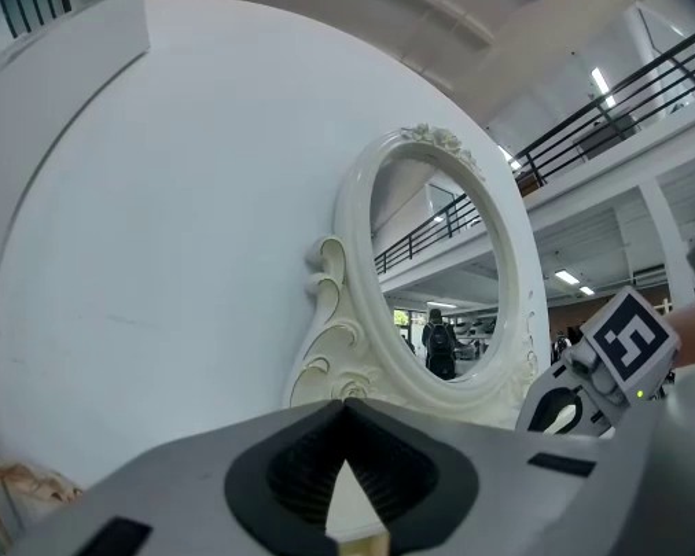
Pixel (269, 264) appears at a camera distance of 32.1cm.
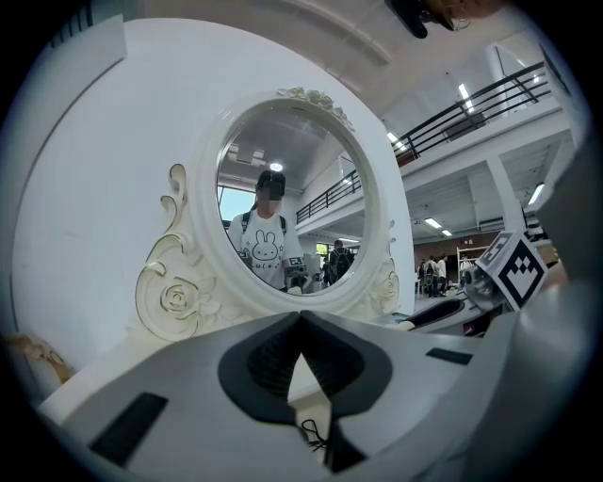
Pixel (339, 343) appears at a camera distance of 5.8cm.
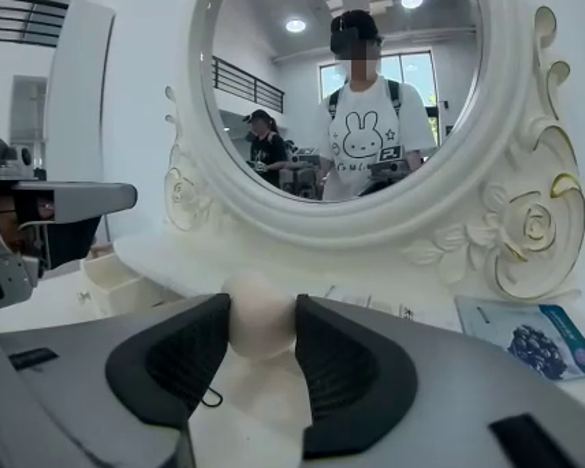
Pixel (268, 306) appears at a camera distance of 10.7cm.
